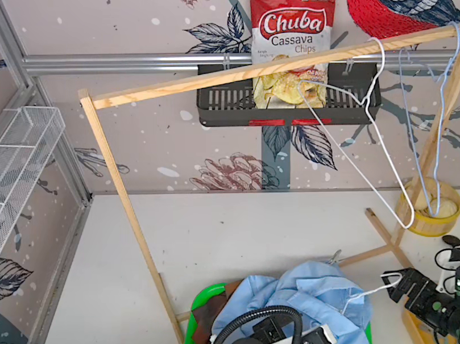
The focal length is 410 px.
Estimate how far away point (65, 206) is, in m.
1.187
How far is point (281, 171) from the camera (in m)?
1.245
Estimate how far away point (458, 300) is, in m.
0.634
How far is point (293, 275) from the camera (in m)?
0.875
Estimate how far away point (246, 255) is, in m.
1.093
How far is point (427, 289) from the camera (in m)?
0.711
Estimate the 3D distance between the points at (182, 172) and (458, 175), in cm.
83.0
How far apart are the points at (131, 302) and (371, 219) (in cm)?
67.2
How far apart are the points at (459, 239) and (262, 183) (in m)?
0.580
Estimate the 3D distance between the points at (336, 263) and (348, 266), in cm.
14.3
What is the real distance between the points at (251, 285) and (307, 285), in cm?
11.7
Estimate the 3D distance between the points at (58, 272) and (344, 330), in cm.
81.5
